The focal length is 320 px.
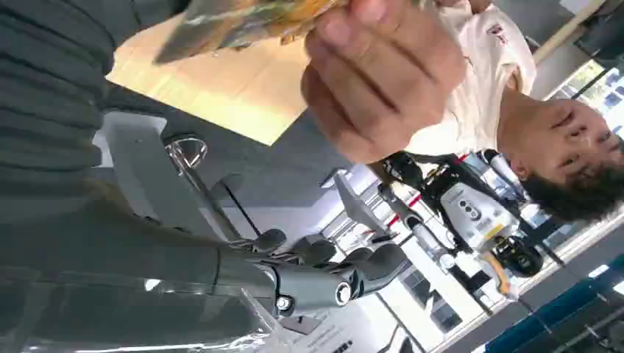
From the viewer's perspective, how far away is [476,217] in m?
1.72

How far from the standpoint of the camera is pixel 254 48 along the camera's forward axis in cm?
50.9

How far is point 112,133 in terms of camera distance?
49.00 inches

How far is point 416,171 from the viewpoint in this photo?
189.3 centimetres

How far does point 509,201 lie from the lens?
1.78 meters

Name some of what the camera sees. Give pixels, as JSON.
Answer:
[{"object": "card", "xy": [243, 18]}]
